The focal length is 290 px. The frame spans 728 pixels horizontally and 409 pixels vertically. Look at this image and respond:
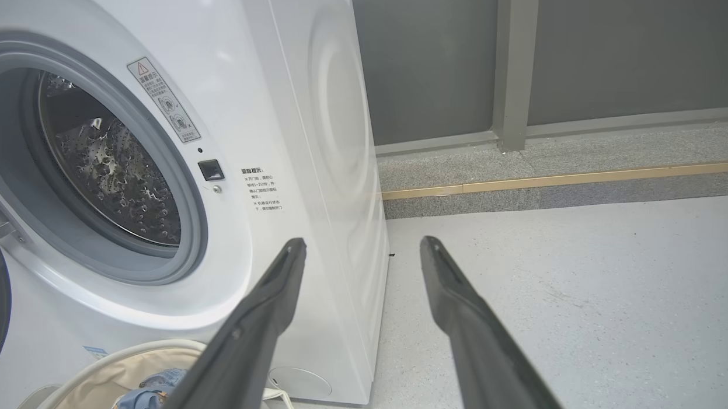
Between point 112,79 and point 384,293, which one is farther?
point 384,293

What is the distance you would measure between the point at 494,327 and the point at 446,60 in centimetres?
110.2

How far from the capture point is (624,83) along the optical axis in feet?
3.265

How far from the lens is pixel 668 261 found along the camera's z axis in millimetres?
678

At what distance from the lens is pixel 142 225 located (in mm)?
483

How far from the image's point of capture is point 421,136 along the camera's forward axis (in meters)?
1.153

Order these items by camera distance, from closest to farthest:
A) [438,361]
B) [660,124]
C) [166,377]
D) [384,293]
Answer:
1. [166,377]
2. [438,361]
3. [384,293]
4. [660,124]

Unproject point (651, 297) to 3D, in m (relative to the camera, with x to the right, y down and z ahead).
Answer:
(0.630, 0.205, 0.607)

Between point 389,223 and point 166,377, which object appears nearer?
point 166,377

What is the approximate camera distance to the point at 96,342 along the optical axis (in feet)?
1.810

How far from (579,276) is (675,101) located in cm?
89.3

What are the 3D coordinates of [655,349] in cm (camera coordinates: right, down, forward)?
(54.9, 27.3, 51.6)

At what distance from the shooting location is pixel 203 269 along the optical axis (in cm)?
40.2

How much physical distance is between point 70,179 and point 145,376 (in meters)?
0.357

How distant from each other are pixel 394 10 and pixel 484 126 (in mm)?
530

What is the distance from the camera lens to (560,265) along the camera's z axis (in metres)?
0.733

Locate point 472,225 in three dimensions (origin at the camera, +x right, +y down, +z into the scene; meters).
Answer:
(0.352, 0.069, 0.938)

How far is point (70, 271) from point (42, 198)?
132mm

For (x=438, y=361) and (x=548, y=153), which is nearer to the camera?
(x=438, y=361)

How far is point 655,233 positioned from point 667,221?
0.083m

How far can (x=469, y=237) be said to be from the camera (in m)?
0.889

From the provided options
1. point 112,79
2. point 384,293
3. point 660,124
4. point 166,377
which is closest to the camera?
point 112,79

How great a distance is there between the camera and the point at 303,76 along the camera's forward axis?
0.306 m
